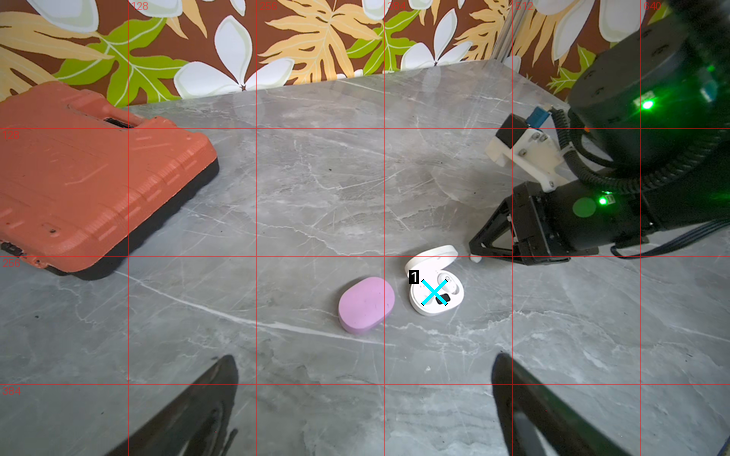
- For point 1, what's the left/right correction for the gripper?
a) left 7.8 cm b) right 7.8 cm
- b
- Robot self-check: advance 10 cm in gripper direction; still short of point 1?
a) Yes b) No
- a
